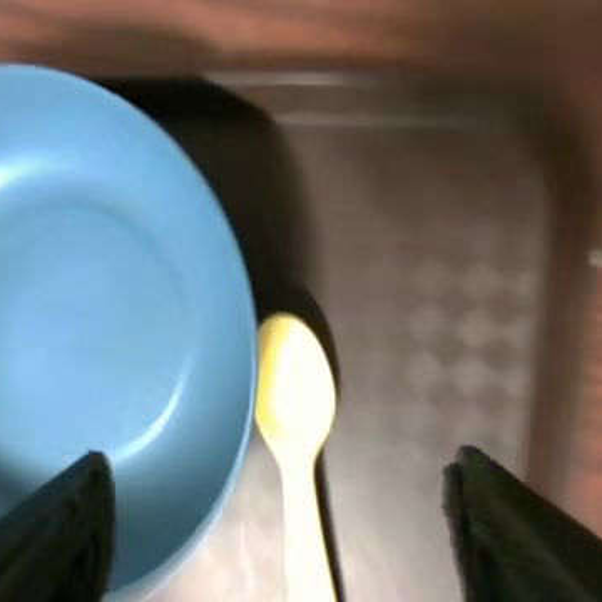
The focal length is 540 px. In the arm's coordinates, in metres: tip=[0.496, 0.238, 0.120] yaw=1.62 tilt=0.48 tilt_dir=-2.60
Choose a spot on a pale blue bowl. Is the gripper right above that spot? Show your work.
Pale blue bowl: at (20, 310)
Where the gripper would land: (346, 386)
Gap right in the picture ~ -0.147 m
Gap up in the picture ~ 0.027 m
Picture right, in the arm's axes = (cos(yaw), sin(yaw)) = (cos(1.62), sin(1.62)) = (-0.049, 0.999)
Picture up, in the arm's axes = (-sin(yaw), cos(yaw)) = (-0.999, -0.049)
Move = gap right * picture right + gap up * picture up = -0.147 * (-0.049, 0.999) + 0.027 * (-0.999, -0.049) = (-0.020, -0.148) m
Target = tip + move = (0.496, 0.238) + (-0.020, -0.148) = (0.476, 0.090) m
Length of the move = sqrt((-0.020)**2 + (-0.148)**2) = 0.149 m
Lined up (within 0.02 m)? 0.149 >= 0.02, so no
